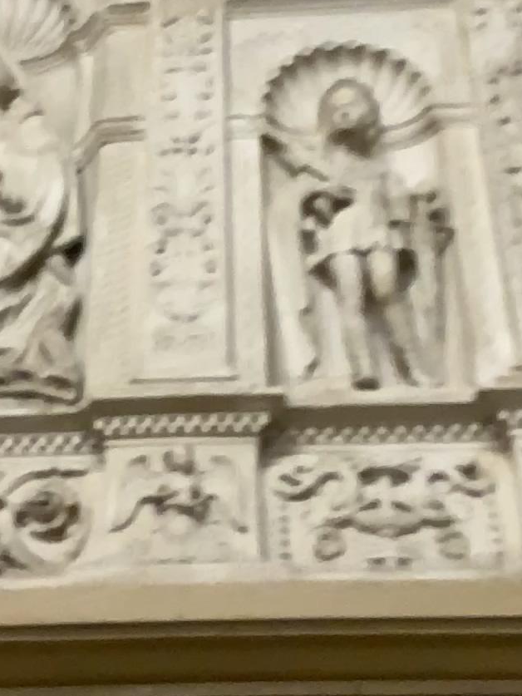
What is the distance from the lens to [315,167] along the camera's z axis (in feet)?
7.61

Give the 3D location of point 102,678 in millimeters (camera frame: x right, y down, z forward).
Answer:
(-198, 411, 1715)

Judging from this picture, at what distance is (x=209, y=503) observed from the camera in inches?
74.2

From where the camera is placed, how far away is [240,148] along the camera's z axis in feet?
7.61

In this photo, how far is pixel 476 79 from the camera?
2.36 metres

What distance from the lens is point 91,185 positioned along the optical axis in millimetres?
2294

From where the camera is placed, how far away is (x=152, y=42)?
8.15ft

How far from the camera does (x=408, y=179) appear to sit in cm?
229

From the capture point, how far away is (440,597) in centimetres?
169

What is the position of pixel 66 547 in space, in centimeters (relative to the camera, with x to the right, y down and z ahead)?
(-27, 27, 185)

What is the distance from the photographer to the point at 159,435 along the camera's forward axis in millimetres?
1951

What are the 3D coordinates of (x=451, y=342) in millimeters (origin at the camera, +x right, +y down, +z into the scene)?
(295, -11, 2112)
